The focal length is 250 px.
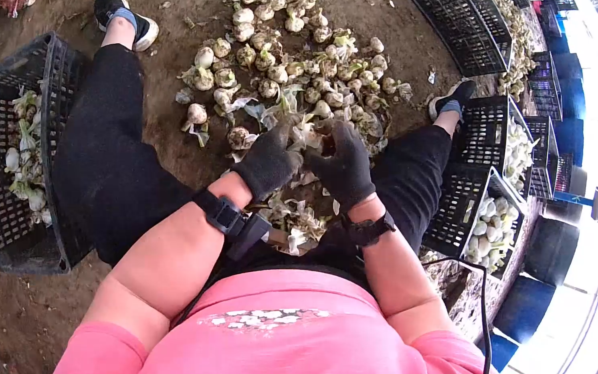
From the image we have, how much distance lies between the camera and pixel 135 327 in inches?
6.78

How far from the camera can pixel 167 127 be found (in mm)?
489

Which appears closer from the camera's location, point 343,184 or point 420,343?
point 420,343

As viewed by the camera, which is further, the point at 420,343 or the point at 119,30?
the point at 119,30

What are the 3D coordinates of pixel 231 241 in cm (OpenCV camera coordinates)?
(-8.7, 7.1, 30.4)

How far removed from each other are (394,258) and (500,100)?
0.774 meters

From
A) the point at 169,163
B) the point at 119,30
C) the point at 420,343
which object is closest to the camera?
the point at 420,343

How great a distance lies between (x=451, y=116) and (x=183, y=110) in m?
0.748

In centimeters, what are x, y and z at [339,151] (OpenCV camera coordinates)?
(5.6, -4.9, 33.5)

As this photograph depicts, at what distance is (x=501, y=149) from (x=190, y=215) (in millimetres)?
850

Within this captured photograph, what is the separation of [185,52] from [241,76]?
0.153 meters

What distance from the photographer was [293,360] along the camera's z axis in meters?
0.146

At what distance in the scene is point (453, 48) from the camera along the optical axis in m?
0.694

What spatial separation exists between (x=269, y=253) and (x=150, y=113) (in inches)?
16.02

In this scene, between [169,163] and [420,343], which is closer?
[420,343]

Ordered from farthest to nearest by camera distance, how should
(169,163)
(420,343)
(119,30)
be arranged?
(169,163), (119,30), (420,343)

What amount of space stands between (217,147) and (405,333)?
510 mm

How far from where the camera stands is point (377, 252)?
1.089ft

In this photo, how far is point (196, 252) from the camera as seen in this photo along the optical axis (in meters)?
0.256

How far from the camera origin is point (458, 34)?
628 millimetres

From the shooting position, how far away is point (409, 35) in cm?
65.1

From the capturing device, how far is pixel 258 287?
10.64 inches

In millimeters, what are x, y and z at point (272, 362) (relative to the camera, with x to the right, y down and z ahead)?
(-17, 126, 144)
